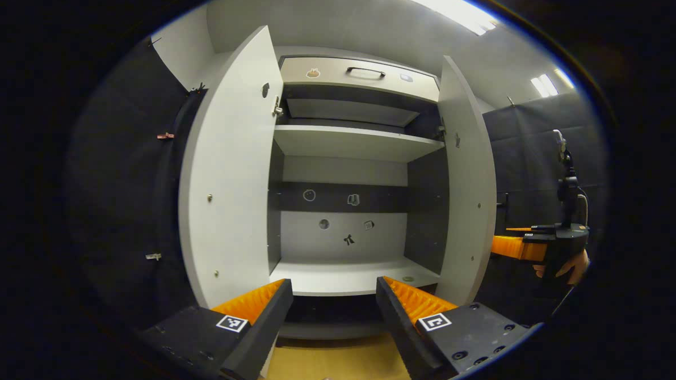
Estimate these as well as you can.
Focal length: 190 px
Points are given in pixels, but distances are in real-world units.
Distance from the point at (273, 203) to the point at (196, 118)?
0.404 meters
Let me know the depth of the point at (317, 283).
It's roughly 0.443 meters from the lens.
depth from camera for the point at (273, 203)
It's 0.513 meters away.
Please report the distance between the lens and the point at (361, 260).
About 0.654 meters from the camera.
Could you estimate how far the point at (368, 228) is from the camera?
Its depth is about 0.680 meters.
